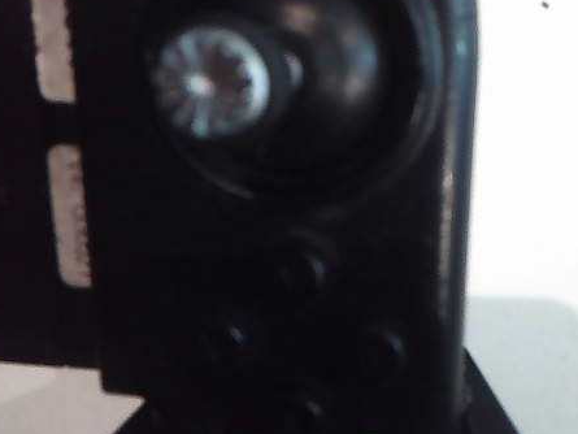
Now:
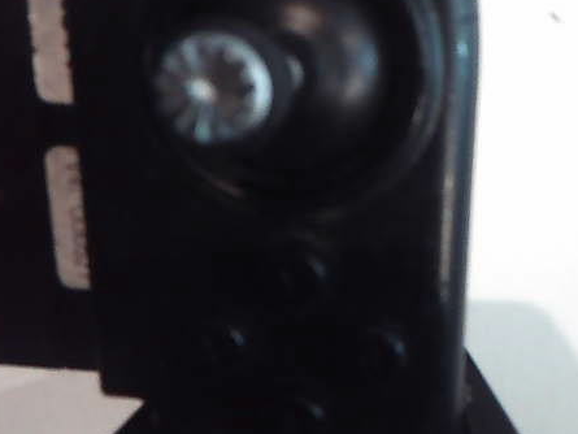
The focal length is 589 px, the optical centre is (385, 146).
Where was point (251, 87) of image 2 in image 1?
[248, 82]
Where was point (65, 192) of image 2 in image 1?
[67, 191]
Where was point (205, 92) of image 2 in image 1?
[203, 87]
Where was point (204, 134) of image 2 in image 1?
[202, 128]
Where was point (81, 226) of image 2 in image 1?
[82, 224]
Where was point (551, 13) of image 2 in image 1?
[543, 2]
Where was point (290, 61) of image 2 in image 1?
[288, 57]
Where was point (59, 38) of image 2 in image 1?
[62, 37]
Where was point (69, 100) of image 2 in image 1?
[71, 98]
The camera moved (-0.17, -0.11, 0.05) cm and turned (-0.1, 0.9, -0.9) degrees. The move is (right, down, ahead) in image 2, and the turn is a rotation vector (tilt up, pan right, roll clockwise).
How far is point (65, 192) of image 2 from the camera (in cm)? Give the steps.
In image 1: (67, 191)
Lens distortion: small
With the camera's turn undone = (67, 191) rotated by (0.1, -0.9, 0.9) degrees = (54, 185)
Parallax in x = 54 − 65 = -11 px
Pixels from centre = 54 − 385 = -331 px
Depth = (focal length × move right − pixels from centre × move ahead) / parallax = (589 × (-0.17) − (-331) × 0.05) / (-11) = (-100.13 − (-16.55)) / (-11) = -83.58 / (-11) = 7.6 cm
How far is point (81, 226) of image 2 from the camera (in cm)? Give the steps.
In image 1: (82, 224)
Lens distortion: small
With the camera's turn undone = (82, 224) rotated by (0.1, -0.9, 0.9) degrees = (69, 219)
Parallax in x = 69 − 81 = -12 px
Pixels from centre = 69 − 385 = -316 px
Depth = (focal length × move right − pixels from centre × move ahead) / parallax = (589 × (-0.17) − (-316) × 0.05) / (-12) = (-100.13 − (-15.8)) / (-12) = -84.33 / (-12) = 7.0 cm
